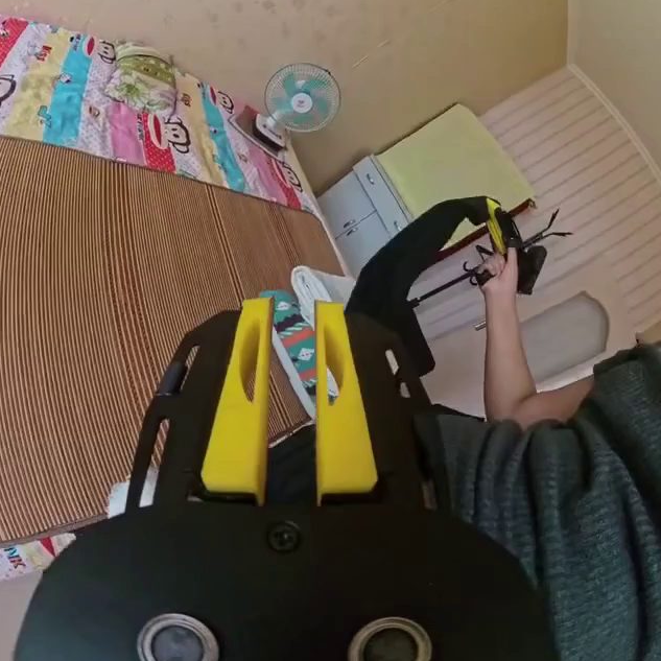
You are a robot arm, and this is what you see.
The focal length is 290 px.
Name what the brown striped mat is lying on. The bed
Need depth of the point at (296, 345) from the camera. ~74.5cm.
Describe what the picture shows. A black gripper with yellow jaws is in front of a bed with a brown striped mat and colourful bedding, while a person in a dark grey top holds a black and yellow device beside it.
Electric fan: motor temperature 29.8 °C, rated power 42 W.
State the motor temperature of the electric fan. The fan's motor temperature is 29.8 °C.
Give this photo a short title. Gripper view of a bedroom
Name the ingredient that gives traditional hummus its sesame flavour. Tahini
